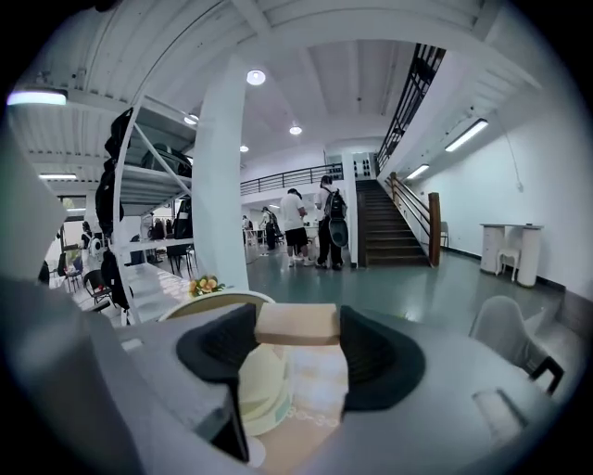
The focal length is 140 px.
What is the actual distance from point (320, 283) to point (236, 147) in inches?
72.59

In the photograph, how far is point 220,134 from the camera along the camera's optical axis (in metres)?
0.695

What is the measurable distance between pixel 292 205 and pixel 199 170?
2005mm

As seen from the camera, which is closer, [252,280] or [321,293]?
[321,293]

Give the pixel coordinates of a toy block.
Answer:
(297, 325)

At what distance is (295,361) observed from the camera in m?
0.258

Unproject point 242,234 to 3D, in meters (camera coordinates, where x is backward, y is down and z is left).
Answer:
(-0.923, -0.023, 0.386)

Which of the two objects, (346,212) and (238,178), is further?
(346,212)

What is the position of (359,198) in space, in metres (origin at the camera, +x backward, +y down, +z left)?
(-2.329, -0.688, -1.078)

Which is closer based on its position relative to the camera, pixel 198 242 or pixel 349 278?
pixel 198 242

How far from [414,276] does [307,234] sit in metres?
2.090

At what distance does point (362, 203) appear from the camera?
2.319 m

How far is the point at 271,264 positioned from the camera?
2.973 m

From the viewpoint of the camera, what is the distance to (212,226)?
0.703 meters

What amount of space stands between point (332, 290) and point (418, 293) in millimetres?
1087

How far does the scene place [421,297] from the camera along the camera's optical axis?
4.048 feet

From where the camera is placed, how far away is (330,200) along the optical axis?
7.110 feet

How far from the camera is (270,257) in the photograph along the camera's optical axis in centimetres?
363.9
